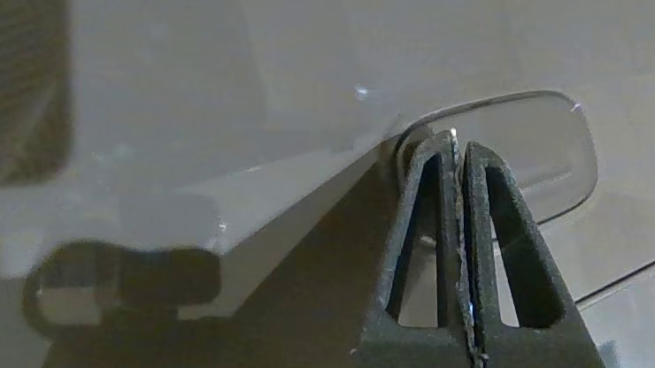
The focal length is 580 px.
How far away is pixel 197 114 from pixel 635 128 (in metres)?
0.131

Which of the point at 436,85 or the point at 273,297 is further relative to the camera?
the point at 436,85

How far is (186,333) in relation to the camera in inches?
4.76

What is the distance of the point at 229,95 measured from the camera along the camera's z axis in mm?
129

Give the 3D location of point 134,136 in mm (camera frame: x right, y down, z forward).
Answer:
(-39, -10, 123)

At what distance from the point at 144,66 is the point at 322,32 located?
1.63 inches

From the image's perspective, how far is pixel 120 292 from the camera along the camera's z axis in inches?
4.72

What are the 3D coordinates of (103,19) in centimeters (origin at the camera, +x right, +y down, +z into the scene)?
(-4.5, -3.4, 12.3)

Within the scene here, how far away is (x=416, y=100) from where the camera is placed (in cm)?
14.6

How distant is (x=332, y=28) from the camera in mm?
141

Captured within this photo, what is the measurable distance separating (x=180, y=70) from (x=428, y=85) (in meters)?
0.061

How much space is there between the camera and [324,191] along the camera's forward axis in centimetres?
13.4

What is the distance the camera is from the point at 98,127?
0.121m

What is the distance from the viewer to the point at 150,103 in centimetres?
12.4

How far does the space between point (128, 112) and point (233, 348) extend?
0.053m

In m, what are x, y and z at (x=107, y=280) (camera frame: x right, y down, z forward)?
(-0.043, 0.019, 0.119)

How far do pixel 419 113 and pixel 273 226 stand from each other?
4.8cm

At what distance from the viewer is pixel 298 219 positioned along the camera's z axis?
0.429ft

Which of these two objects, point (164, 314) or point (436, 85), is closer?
point (164, 314)

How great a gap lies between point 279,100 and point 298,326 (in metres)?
0.051
